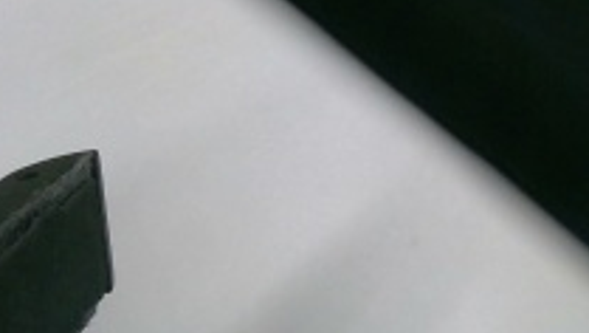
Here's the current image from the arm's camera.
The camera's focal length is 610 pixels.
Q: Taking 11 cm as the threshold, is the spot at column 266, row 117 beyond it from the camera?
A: Yes
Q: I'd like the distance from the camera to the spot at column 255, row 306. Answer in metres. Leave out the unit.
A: 0.202
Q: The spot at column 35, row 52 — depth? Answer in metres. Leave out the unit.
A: 0.239
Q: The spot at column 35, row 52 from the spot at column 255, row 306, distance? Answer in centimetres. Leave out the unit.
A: 12.8
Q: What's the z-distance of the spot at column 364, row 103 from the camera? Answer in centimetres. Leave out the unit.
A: 26.3
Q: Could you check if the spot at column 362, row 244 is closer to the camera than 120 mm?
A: No
